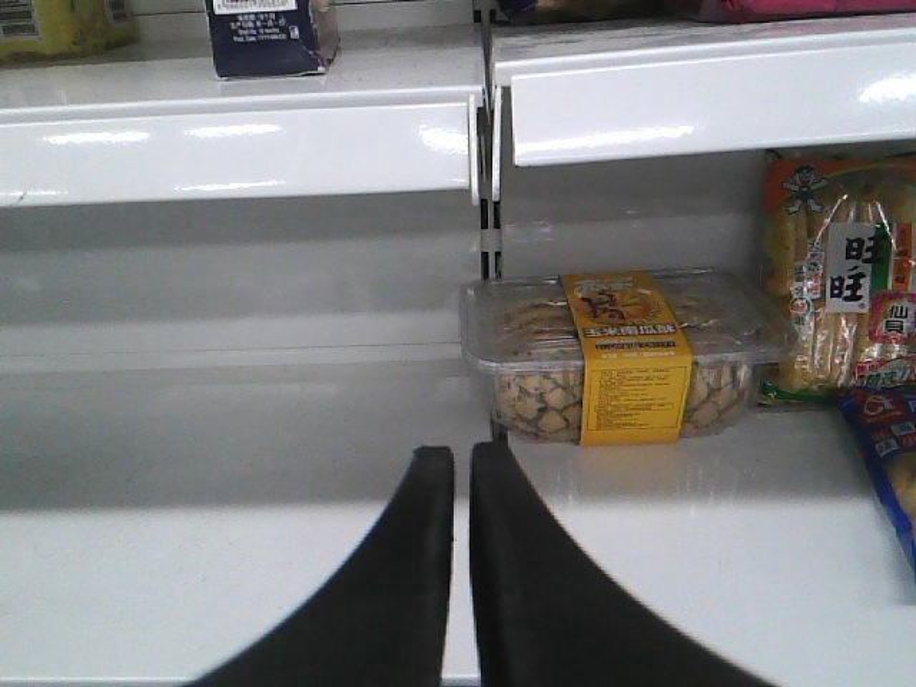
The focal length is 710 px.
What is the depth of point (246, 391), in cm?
65.2
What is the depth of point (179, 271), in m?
0.650
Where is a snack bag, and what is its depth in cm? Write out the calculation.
Pixel: (840, 215)
Endpoints: (839, 159), (839, 388)
Apparent span = 388 − 159 = 229 px
True span ≈ 17.9 cm
Distance = focal length × true span ÷ apparent span = 710 × 17.9 ÷ 229 = 55.5 cm
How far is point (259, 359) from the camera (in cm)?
68.6
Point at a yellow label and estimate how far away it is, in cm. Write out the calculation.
Pixel: (634, 342)
Endpoints: (586, 362), (689, 350)
Apparent span = √((689 − 586)² + (362 − 350)²) = 104 px
True span ≈ 7.1 cm
Distance = focal length × true span ÷ apparent span = 710 × 7.1 ÷ 104 = 48.5 cm
